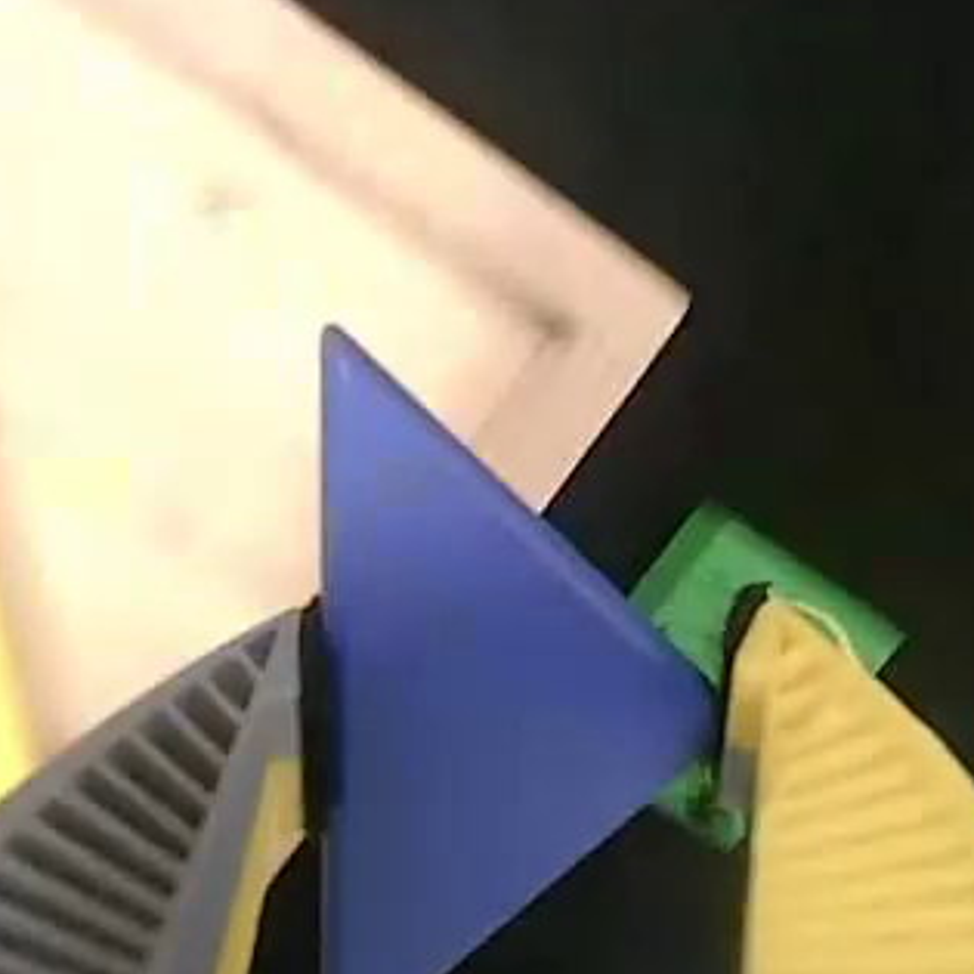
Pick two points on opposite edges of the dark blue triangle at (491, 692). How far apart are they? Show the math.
Real size ≈ 3.3 cm
Opposite edges: (329, 692), (709, 692)
Apparent size = 709 − 329 = 380 px
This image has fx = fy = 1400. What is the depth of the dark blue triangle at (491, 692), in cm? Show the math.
Depth = focal length × real size / apparent size = 1400 × 3.3 / 380 = 12.2 cm
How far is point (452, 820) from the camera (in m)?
0.12
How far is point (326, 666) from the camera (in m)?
0.12
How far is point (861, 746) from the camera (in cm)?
10.6
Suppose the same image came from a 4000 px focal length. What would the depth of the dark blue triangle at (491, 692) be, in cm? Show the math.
Depth = focal length × real size / apparent size = 4000 × 3.3 / 380 = 34.7 cm
